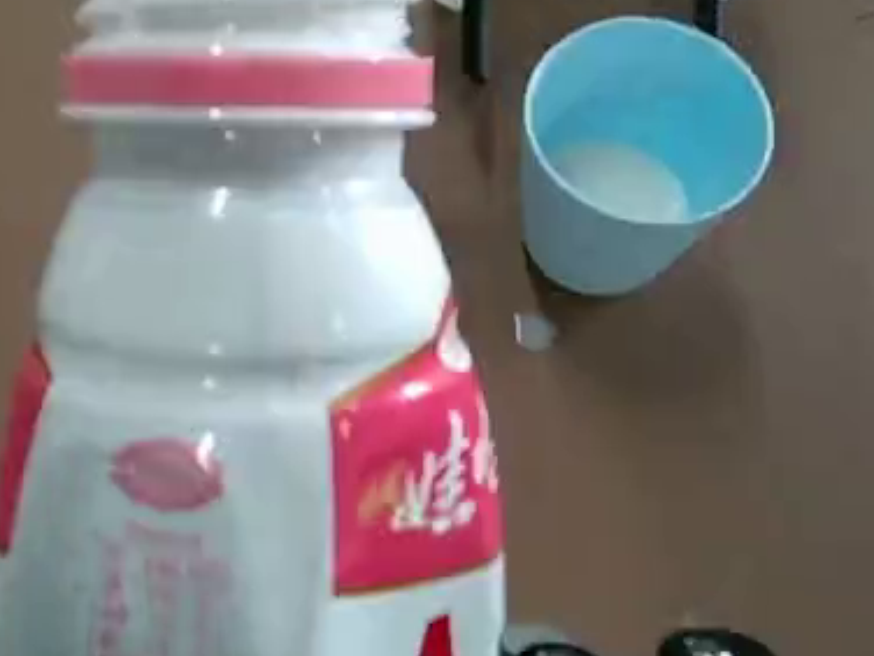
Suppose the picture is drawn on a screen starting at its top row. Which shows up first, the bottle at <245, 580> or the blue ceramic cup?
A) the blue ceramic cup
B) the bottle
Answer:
A
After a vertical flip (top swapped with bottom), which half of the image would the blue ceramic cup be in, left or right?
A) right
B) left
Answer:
A
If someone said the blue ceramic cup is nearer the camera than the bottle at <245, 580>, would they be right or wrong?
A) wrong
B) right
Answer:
A
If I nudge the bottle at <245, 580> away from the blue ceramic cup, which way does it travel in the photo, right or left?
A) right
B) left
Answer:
B
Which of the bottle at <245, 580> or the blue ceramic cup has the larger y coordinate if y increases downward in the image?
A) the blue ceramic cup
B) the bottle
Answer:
B
